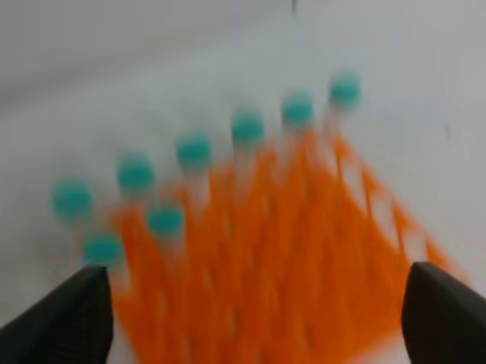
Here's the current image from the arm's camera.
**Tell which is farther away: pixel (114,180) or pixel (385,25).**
Pixel (385,25)

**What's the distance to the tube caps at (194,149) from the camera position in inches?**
17 inches

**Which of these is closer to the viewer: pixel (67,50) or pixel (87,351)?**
Pixel (87,351)

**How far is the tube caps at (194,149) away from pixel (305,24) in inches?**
9 inches

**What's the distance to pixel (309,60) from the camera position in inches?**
20 inches

